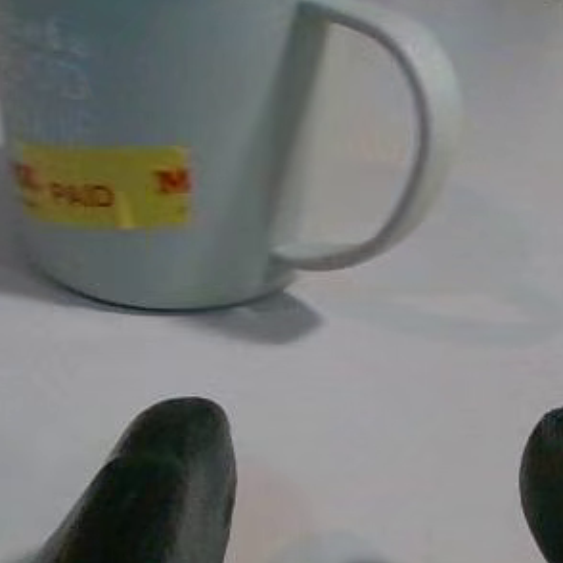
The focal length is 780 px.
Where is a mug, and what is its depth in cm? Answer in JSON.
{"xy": [165, 125], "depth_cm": 14.7}
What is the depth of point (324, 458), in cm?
14.3
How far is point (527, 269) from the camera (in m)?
0.214
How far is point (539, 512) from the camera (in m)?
0.107
